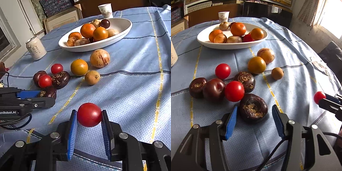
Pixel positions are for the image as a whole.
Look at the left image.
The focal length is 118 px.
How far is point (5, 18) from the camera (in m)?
1.056
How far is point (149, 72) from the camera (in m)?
0.196
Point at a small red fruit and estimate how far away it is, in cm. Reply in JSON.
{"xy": [89, 114], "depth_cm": 11.5}
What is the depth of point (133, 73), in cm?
20.7
